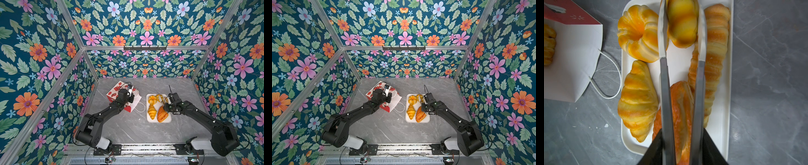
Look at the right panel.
What planar nudge makes the fingers point straight at the single paper bag at (572, 64)? Use millimeters. 311 to the left, 5 up
what is distance of the single paper bag at (572, 64) to the camera
Use millimeters. 265
